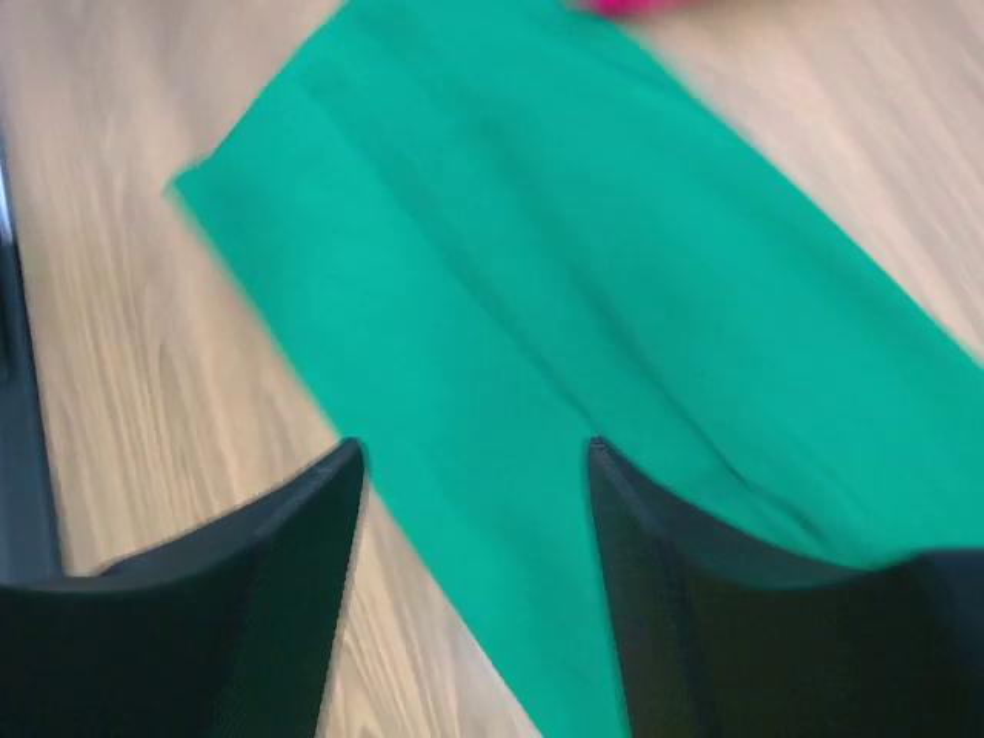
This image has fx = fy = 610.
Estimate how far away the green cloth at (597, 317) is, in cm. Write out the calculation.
Physical size ≈ 24.6 cm
Opposite edges: (373, 468), (793, 187)
Apparent size = √((793 − 373)² + (468 − 187)²) = 505 px
Depth = focal length × physical size / apparent size = 610 × 24.6 / 505 = 29.7 cm
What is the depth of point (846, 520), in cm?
25.0
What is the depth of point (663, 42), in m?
0.304
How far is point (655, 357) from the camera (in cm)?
28.3
